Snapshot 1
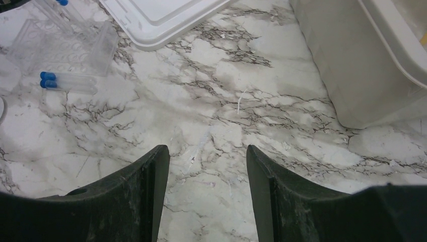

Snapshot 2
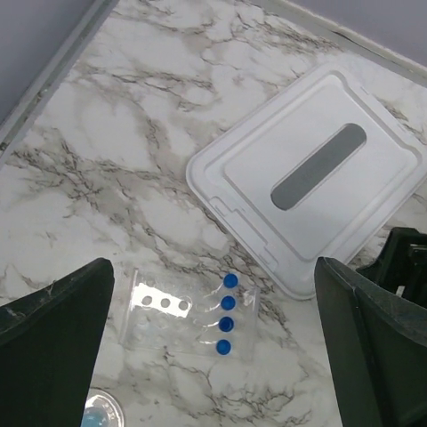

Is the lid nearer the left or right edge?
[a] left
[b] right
[b] right

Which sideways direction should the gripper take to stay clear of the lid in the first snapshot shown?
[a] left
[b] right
[a] left

